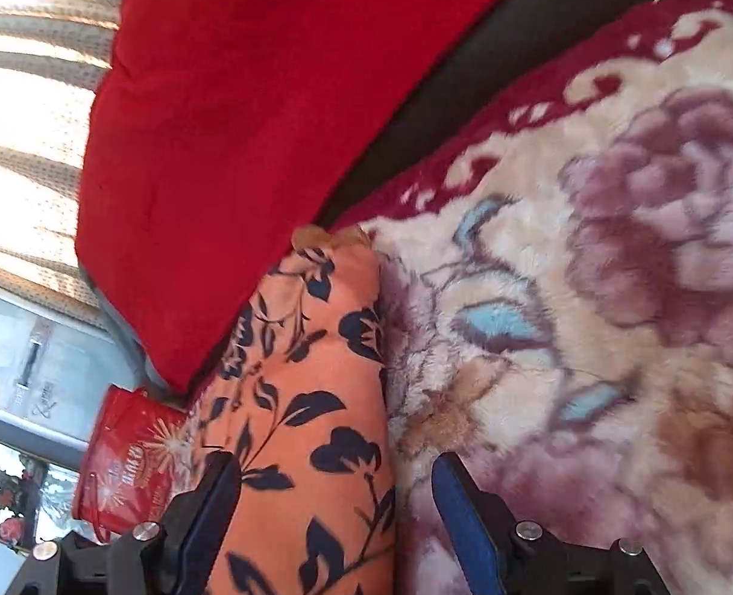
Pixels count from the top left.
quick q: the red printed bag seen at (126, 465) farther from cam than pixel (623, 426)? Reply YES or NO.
YES
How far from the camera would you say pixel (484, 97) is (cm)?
25.7 cm
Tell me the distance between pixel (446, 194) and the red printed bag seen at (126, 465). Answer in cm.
73.2 cm
